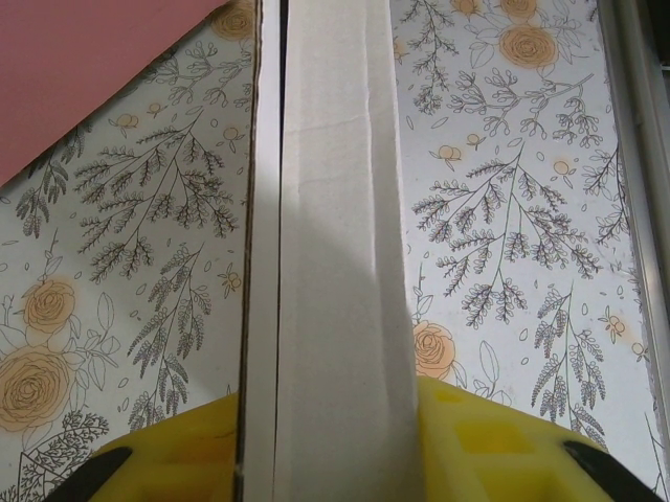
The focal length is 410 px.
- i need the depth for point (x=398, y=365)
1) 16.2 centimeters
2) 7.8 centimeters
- 2
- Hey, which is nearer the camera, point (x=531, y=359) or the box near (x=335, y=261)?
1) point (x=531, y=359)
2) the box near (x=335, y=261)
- 2
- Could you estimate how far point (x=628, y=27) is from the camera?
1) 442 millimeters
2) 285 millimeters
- 2
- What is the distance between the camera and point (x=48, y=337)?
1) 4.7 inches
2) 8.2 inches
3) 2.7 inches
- 2
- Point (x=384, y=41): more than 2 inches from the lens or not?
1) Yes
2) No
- 1
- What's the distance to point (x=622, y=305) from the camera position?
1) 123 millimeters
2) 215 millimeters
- 2
